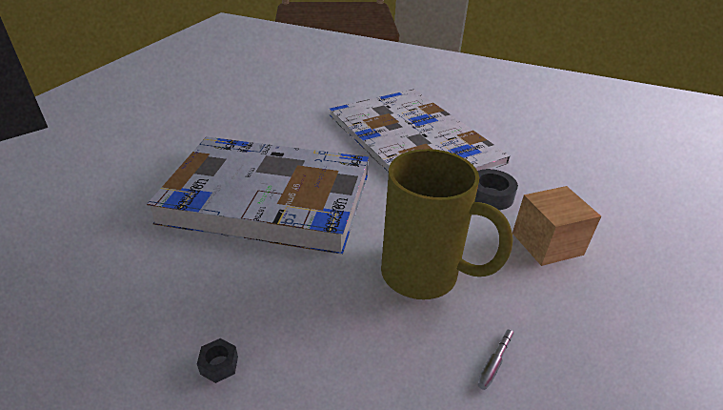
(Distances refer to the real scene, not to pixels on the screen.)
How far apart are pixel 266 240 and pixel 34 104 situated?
26.0cm

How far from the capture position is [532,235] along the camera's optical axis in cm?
45.2

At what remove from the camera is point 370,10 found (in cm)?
187.2

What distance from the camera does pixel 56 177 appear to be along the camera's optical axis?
0.536m

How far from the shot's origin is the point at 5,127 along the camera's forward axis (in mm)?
448

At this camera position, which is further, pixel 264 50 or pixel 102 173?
pixel 264 50

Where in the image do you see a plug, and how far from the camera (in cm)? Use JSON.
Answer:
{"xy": [494, 361], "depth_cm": 35.5}

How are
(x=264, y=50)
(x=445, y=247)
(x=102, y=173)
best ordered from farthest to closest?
(x=264, y=50), (x=102, y=173), (x=445, y=247)

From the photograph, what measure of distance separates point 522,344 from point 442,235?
0.109m

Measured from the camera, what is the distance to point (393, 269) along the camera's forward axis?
40.5 centimetres

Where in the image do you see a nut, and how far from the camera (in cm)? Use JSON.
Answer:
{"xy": [215, 352], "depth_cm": 35.6}

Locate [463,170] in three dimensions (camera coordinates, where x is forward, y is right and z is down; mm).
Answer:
(391, 83, -28)

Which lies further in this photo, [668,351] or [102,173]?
[102,173]

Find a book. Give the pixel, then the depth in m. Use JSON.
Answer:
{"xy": [412, 129], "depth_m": 0.622}

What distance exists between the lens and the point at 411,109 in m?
0.666

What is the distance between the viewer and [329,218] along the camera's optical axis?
1.485ft

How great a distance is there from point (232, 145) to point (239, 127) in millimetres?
94

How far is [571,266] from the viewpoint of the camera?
44.9 cm

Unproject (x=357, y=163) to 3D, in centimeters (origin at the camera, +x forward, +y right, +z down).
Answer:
(52.9, -0.4, -4.6)

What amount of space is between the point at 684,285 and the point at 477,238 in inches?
7.19
